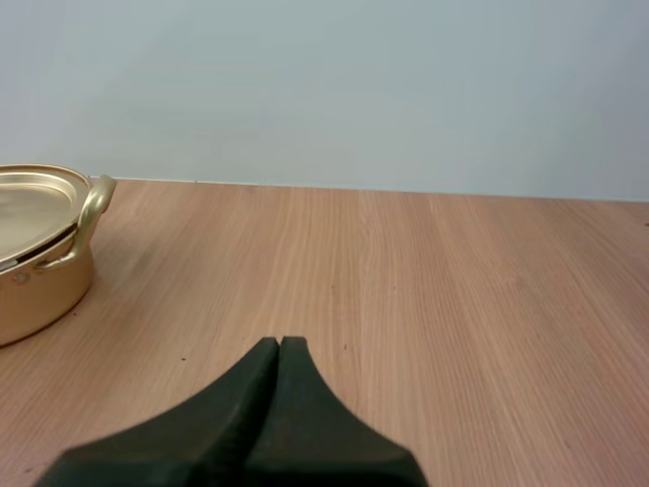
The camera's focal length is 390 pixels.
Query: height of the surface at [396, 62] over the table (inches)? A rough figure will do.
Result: Approx. 6 in
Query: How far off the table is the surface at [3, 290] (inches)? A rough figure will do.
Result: Approx. 2 in
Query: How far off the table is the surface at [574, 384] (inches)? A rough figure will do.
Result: Approx. 0 in
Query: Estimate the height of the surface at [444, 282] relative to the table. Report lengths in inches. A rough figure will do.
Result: Approx. 0 in
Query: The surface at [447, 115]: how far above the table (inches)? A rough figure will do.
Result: Approx. 4 in
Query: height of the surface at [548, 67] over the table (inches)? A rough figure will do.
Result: Approx. 6 in
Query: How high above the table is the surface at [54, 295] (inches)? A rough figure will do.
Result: Approx. 1 in
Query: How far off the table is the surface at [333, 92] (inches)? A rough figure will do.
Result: Approx. 4 in
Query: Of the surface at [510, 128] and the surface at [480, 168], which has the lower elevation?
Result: The surface at [480, 168]
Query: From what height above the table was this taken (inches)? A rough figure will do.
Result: Approx. 9 in
